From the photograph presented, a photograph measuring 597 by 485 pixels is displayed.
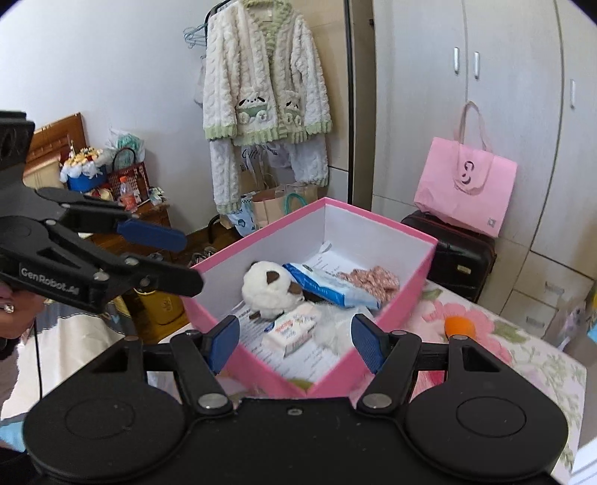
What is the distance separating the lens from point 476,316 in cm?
36.7

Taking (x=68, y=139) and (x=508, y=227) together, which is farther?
(x=68, y=139)

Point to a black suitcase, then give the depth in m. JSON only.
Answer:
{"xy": [463, 261], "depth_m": 0.755}

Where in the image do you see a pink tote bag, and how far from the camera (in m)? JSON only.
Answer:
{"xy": [466, 187], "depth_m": 0.738}

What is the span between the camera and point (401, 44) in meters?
0.719

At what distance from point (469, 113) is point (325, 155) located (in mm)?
743

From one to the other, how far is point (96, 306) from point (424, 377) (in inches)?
13.31

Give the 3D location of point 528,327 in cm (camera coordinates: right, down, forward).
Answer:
(99.8, 29.2, 84.8)

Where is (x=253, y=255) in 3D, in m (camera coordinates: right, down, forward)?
(-0.056, -0.005, 0.386)

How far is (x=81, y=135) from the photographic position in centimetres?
99.3

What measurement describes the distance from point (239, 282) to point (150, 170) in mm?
1330

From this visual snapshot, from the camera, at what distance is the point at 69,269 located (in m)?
0.097

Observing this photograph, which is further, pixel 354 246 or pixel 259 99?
pixel 259 99

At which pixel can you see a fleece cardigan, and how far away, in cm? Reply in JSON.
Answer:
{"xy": [261, 82], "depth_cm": 91.3}

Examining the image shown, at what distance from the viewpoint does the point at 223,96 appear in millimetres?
867

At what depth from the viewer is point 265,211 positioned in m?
1.266

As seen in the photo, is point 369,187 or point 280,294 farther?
point 369,187

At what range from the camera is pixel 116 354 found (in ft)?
0.235

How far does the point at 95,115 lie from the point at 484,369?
162.7cm

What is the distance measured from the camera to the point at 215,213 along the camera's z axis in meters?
1.781
